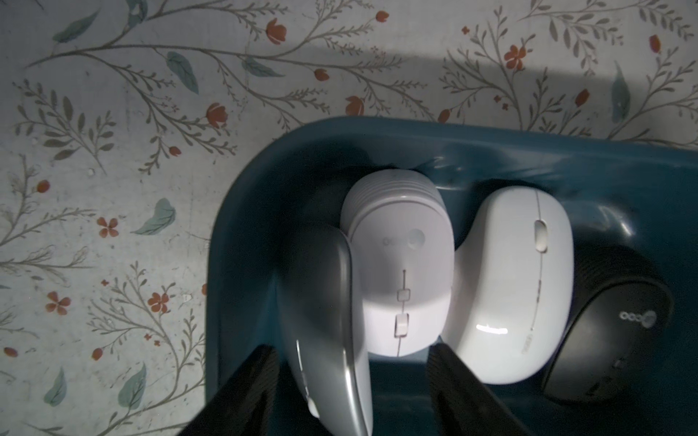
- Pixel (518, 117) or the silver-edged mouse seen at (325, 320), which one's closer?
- The silver-edged mouse seen at (325, 320)
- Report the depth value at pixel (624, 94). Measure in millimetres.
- 147 millimetres
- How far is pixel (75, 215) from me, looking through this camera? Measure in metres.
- 0.139 metres
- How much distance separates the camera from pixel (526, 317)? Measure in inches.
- 4.8 inches
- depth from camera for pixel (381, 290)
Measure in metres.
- 0.120 metres
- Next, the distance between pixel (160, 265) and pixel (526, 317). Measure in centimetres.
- 20.3 centimetres
